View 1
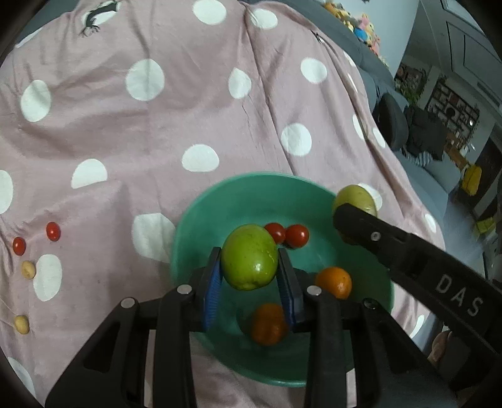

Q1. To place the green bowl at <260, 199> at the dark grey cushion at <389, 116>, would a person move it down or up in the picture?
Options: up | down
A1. up

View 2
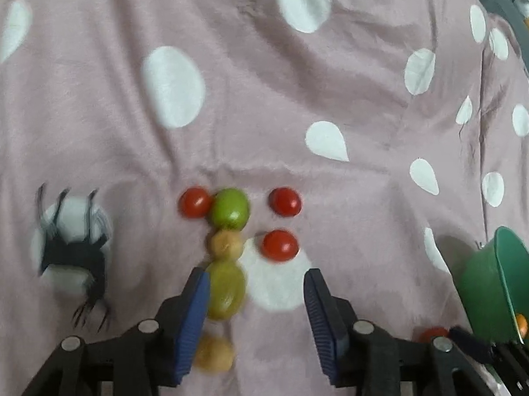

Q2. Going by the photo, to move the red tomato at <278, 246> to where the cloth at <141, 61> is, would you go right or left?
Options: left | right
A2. left

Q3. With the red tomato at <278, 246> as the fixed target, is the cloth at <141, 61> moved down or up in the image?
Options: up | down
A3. down

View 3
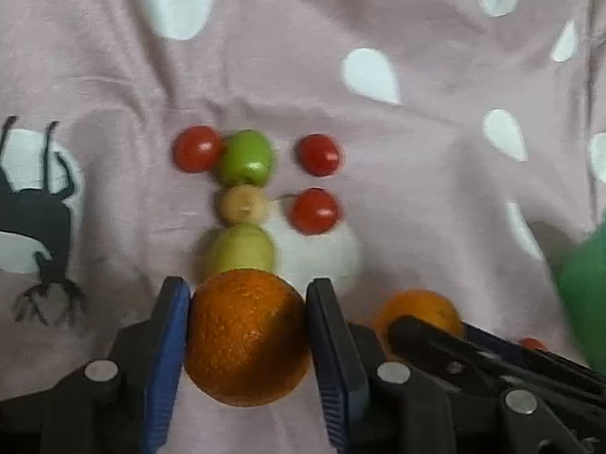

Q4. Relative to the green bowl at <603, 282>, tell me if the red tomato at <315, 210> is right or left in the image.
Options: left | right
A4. left

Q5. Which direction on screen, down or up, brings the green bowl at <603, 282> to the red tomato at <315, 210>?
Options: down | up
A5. up

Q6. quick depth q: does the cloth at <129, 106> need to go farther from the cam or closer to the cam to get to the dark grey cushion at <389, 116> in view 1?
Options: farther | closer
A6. farther

